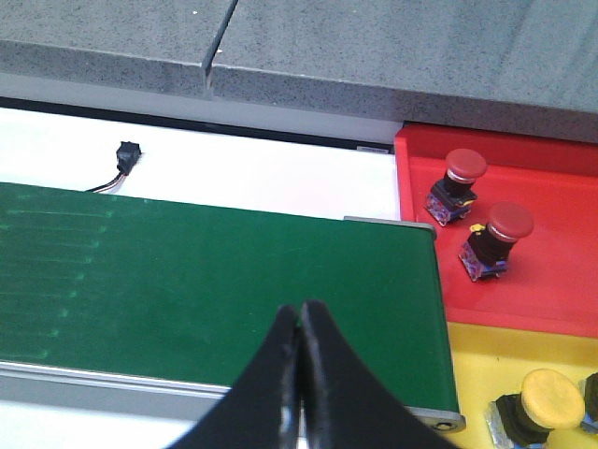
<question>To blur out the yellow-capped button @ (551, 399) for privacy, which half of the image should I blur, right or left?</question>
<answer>right</answer>
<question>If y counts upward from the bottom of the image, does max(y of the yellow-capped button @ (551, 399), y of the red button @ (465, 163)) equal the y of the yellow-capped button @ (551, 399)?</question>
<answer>no</answer>
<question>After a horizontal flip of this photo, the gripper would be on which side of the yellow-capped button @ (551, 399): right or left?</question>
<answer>right</answer>
